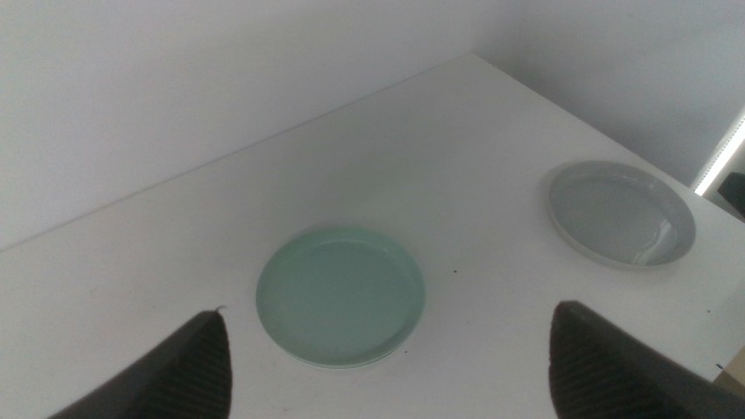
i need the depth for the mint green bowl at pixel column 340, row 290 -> Approximately 59.5cm.
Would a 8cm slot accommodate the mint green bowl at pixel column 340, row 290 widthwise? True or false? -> False
